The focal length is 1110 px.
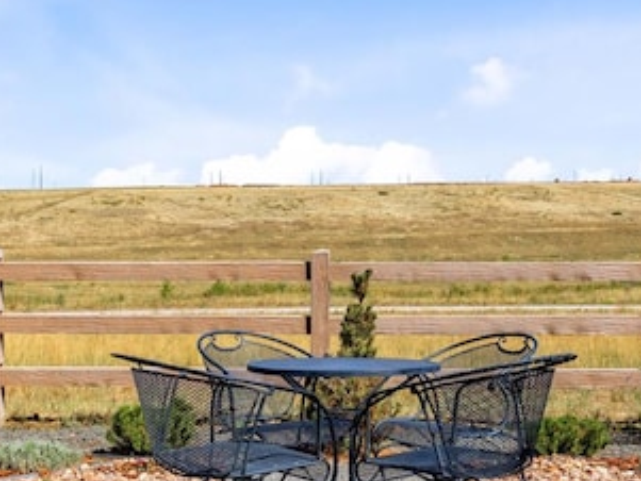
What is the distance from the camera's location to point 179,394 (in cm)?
536

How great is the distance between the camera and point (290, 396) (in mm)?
6579

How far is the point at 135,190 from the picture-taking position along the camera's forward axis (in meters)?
77.0

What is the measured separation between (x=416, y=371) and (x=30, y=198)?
235 ft

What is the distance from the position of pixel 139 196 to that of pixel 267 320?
64878 millimetres

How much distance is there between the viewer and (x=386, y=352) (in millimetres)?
16135

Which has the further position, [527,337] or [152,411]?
[527,337]

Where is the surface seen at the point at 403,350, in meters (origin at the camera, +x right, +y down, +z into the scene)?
(1.22, 1.61, 16.32)

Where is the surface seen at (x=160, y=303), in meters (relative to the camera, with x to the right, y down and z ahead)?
(-4.01, 1.58, 28.02)

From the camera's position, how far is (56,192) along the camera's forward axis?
77257 millimetres

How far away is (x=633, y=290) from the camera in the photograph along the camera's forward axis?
111 feet

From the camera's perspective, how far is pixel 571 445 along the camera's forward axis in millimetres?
7706

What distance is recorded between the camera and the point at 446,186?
75794mm

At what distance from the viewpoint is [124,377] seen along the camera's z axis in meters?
9.08

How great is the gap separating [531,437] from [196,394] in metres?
1.51

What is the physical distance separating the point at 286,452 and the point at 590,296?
85.3 ft

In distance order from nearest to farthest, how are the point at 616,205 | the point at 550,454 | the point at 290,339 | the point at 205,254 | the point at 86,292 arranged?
the point at 550,454 → the point at 290,339 → the point at 86,292 → the point at 205,254 → the point at 616,205

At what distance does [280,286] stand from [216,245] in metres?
20.6

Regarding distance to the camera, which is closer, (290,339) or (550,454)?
(550,454)

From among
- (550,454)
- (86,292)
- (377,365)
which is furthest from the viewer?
(86,292)

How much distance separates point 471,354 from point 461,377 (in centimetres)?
170

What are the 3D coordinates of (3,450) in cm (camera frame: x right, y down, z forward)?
(-215, 142, 759)

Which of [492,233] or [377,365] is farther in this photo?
[492,233]
